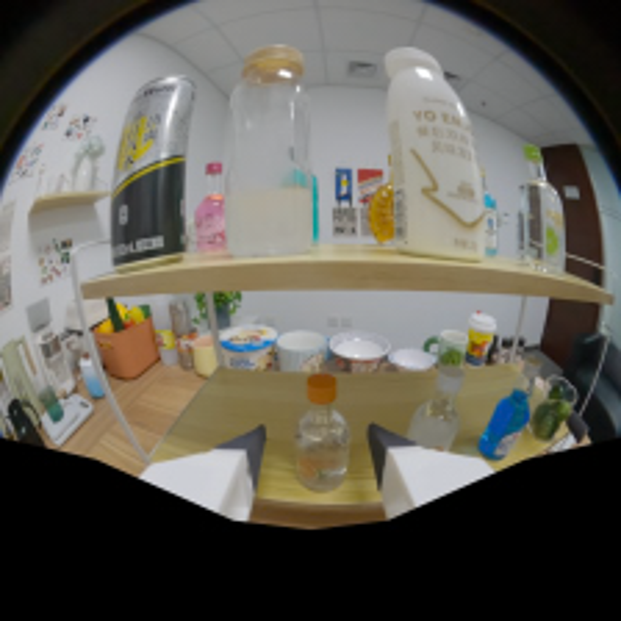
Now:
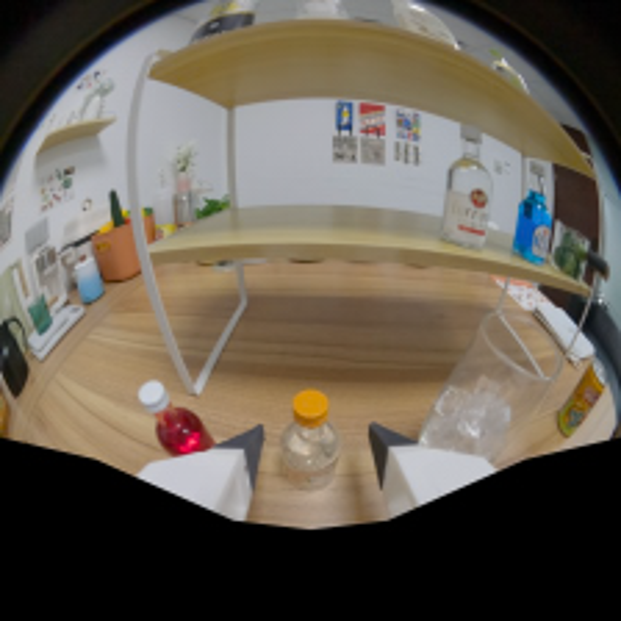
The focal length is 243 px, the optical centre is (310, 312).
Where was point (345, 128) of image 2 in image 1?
[344, 199]
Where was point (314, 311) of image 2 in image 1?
hidden
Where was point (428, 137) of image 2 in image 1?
hidden
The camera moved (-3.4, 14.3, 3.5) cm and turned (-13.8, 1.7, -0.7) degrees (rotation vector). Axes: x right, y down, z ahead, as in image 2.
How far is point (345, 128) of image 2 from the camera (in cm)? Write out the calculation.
In image 1: (344, 199)
Lens distortion: too large to triangulate
Depth by eye ≈ 144.1 cm
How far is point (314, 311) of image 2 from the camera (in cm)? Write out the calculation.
In image 1: hidden, so can't triangulate
Depth by eye ≈ 37.5 cm
